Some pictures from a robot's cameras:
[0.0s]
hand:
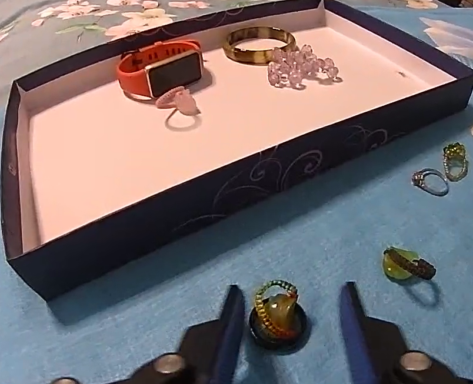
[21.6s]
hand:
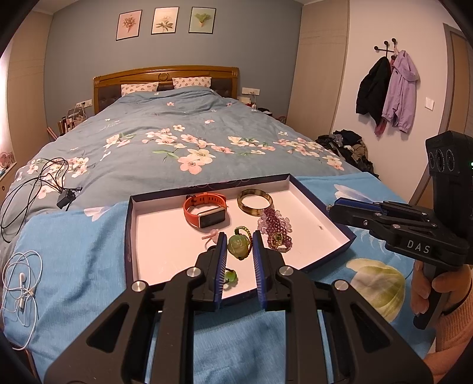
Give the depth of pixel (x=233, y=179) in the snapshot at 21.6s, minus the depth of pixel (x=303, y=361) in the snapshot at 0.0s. 39 cm
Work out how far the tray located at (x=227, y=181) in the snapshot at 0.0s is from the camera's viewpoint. 15 cm
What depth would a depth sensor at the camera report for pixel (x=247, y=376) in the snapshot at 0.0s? 12 cm
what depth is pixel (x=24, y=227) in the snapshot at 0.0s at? 16 cm
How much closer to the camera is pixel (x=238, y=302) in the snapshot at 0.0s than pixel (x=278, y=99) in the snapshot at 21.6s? 225 cm
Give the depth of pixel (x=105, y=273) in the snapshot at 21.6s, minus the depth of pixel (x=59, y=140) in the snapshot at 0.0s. -6 cm
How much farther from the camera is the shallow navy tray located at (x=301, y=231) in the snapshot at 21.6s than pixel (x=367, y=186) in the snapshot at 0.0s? 9 cm
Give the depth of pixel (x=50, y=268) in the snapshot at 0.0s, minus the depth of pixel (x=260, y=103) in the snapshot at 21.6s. -219 cm
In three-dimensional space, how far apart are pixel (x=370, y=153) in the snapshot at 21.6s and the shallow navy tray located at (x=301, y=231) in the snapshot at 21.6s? 167 cm
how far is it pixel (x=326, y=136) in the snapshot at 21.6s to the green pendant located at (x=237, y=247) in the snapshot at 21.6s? 185 cm
